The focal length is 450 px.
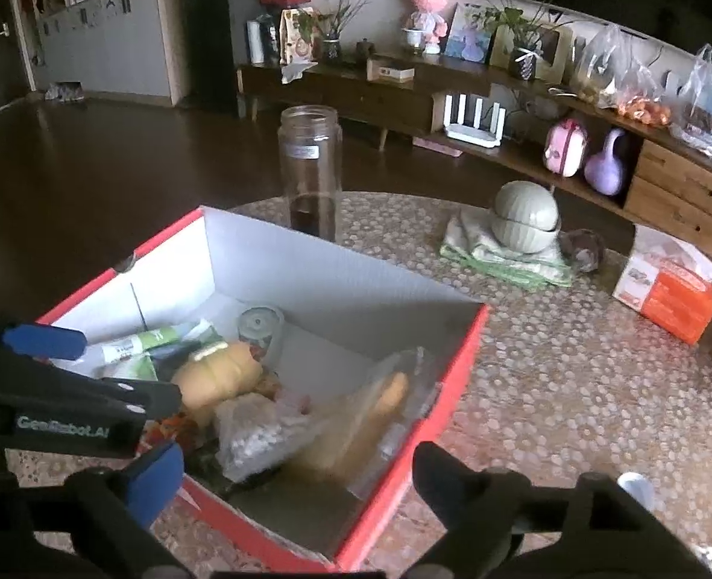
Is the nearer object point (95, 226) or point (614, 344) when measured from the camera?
point (614, 344)

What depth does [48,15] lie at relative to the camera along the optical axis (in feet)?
9.947

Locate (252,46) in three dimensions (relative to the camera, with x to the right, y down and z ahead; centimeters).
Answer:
(-51.6, -134.1, 215.9)

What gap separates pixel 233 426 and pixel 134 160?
2.269 metres

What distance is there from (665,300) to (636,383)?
12.5 centimetres

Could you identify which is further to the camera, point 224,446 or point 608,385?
point 608,385

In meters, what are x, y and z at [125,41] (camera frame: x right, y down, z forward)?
(-1.595, -1.884, 2.625)

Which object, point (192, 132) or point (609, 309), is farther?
point (192, 132)

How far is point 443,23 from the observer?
1776mm

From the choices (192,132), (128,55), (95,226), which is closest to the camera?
(95,226)

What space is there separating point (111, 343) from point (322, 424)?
0.575ft

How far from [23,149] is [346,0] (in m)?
2.467

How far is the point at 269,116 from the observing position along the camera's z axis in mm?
2456

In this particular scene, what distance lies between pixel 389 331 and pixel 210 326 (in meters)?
0.149

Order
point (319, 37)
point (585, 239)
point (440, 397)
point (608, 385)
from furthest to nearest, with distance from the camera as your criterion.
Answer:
point (319, 37), point (585, 239), point (608, 385), point (440, 397)

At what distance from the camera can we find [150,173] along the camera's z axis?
77.28 inches

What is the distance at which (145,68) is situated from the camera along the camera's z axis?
105.03 inches

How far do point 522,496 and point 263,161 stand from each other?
2082 millimetres

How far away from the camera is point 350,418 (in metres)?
0.261

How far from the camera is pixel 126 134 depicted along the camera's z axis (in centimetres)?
244.5

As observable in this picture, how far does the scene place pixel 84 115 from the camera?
9.695ft

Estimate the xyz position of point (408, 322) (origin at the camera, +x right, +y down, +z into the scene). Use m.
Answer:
(0.042, 0.026, 0.359)

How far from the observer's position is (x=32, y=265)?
142.2 centimetres
